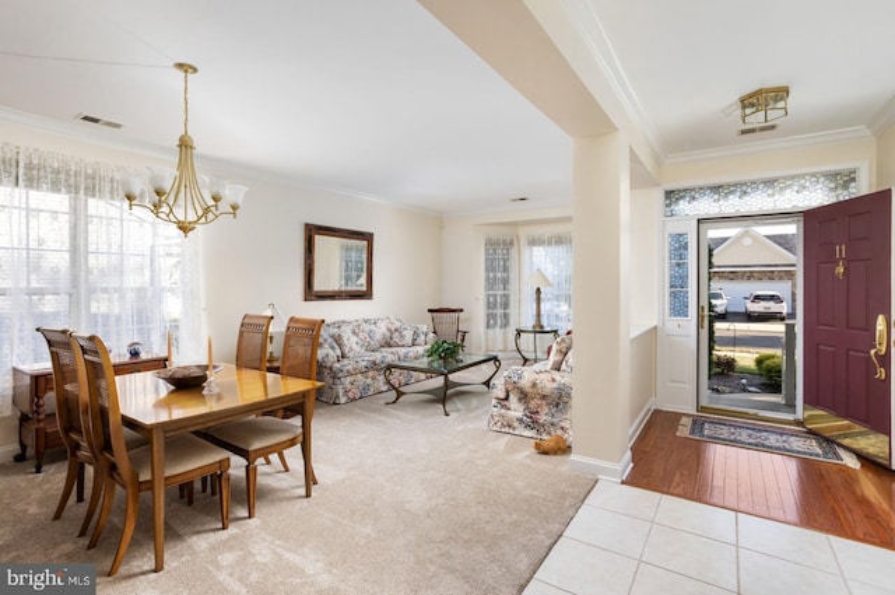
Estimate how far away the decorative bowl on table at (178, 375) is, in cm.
258.6
